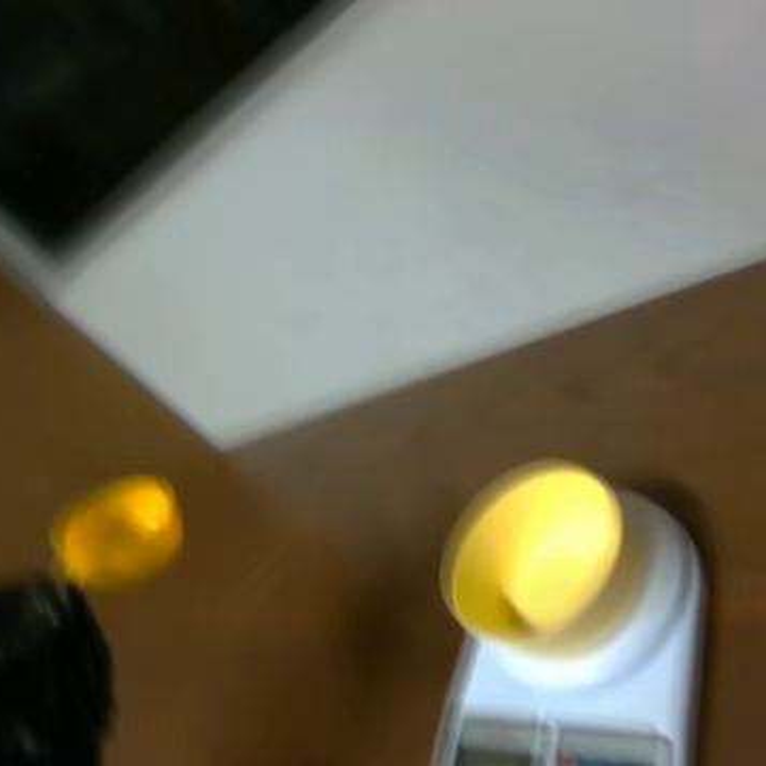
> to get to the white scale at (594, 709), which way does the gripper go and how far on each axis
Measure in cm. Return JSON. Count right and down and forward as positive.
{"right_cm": 9.6, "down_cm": 25.6, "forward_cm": 20.1}
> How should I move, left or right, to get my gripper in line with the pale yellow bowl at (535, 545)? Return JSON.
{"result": "right"}
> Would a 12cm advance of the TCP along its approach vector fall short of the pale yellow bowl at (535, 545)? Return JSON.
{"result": true}
